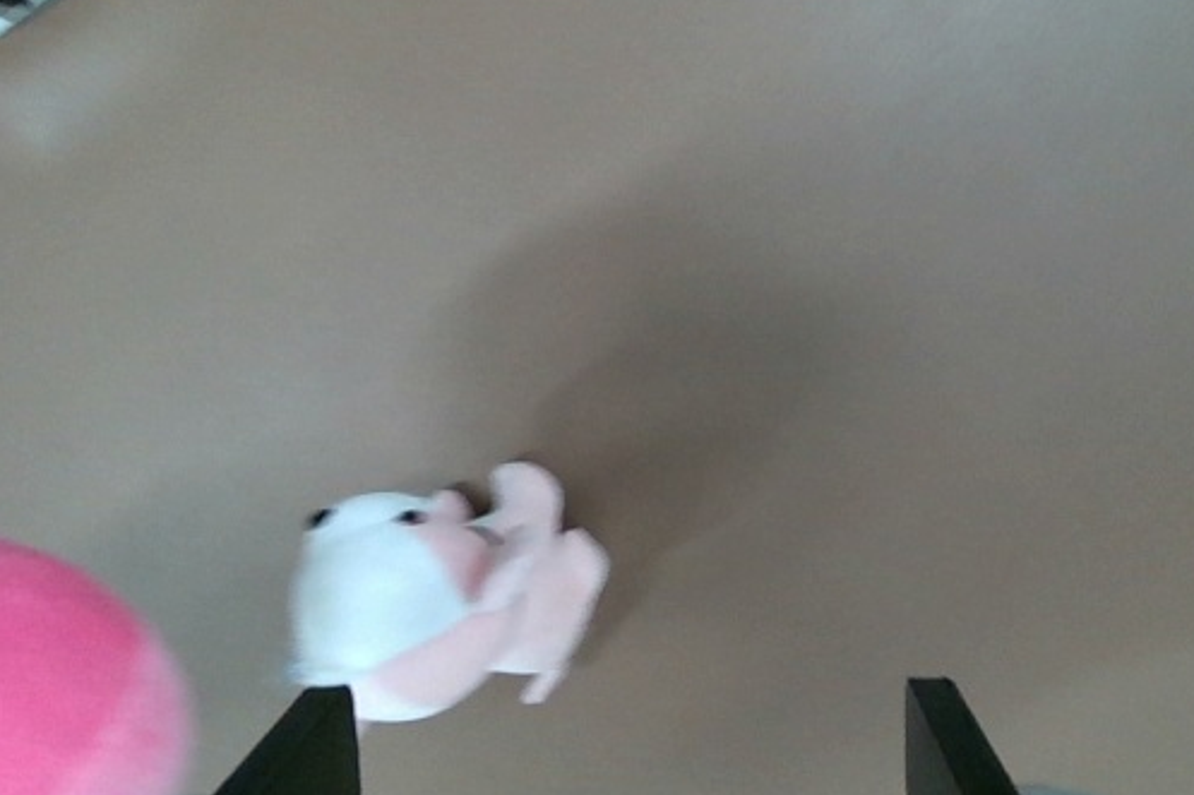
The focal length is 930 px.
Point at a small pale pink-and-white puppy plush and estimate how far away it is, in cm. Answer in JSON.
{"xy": [443, 606], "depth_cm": 39.0}
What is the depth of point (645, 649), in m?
0.59
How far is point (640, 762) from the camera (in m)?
0.61
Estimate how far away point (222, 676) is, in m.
0.64
